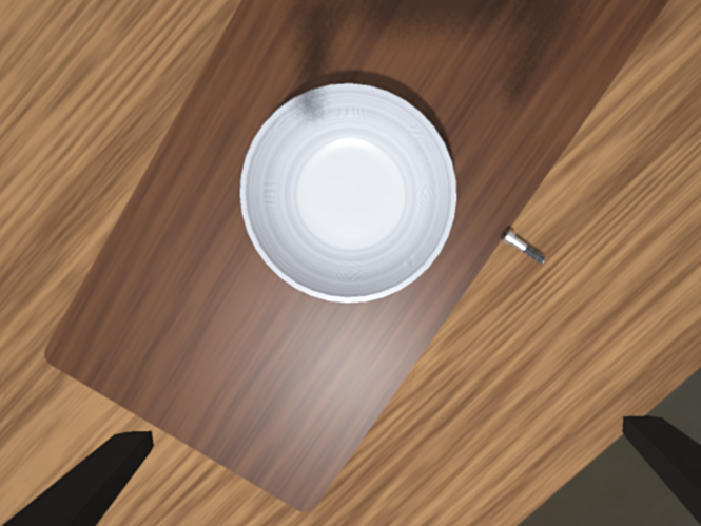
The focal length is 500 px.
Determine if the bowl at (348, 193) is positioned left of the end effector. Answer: yes
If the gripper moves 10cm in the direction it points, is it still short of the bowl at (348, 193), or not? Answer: yes
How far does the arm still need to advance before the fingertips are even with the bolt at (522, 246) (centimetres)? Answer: roughly 22.7cm
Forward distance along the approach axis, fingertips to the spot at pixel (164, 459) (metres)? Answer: roughly 0.228m
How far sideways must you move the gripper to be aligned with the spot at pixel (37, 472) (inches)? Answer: 9.9in left
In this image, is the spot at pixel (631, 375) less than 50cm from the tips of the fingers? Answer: yes
